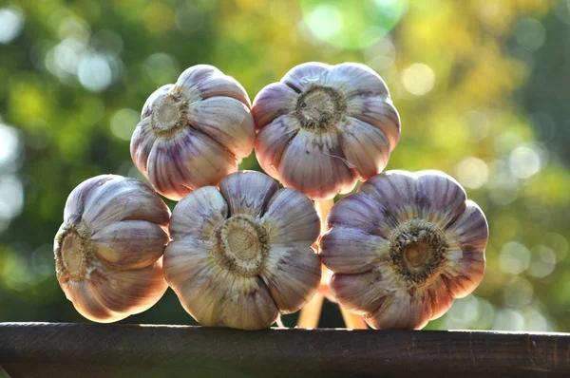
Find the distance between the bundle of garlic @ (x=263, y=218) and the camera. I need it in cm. 37.4 cm
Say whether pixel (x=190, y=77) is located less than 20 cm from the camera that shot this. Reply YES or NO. NO
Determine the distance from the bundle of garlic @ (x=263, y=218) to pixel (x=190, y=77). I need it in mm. 70 mm
